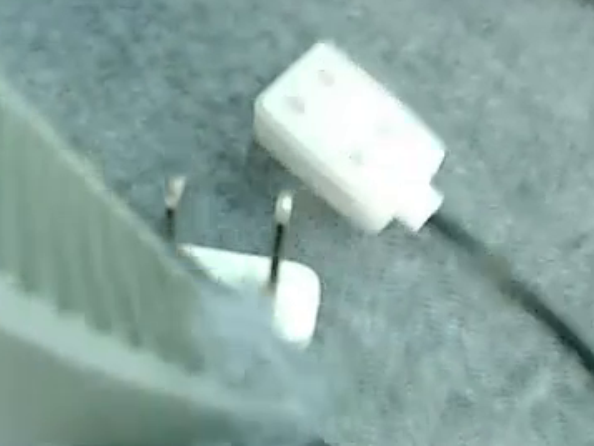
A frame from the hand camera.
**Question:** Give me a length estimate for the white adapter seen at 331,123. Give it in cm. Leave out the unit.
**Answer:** 5.6

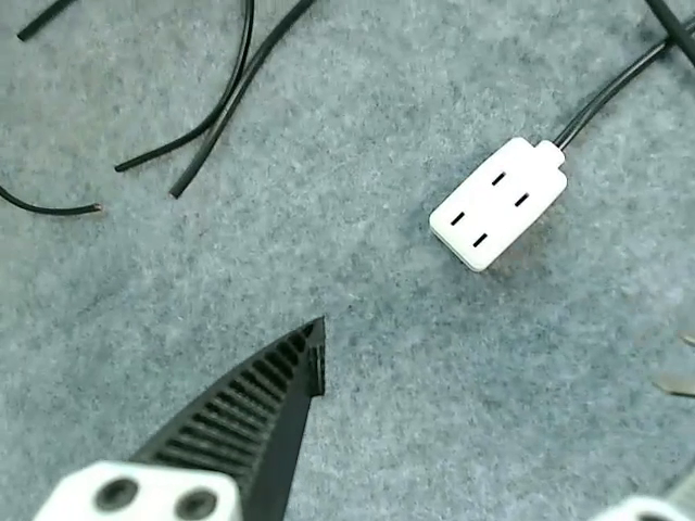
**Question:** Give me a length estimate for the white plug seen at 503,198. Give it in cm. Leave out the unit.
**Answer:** 5.6

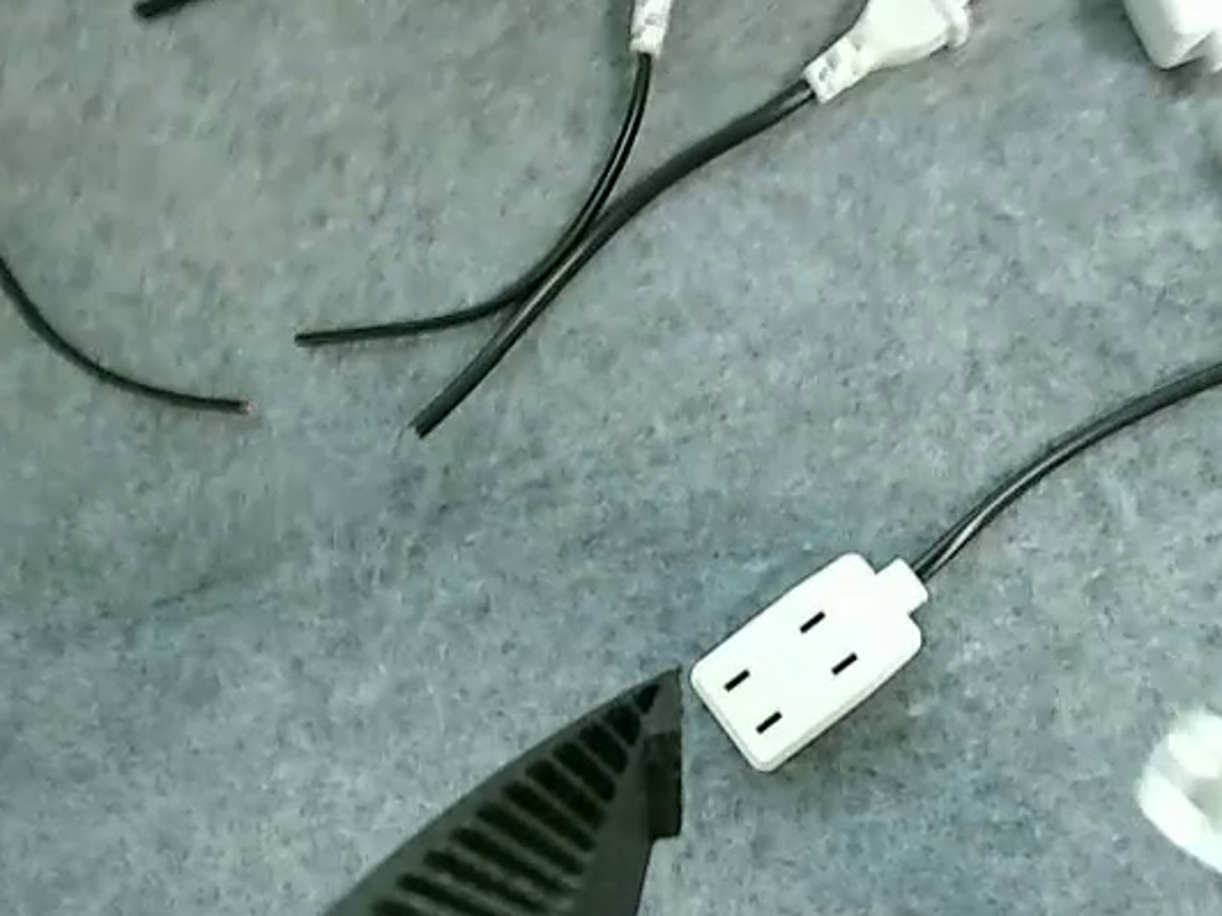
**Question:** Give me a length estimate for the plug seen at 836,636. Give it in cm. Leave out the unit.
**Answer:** 5.6

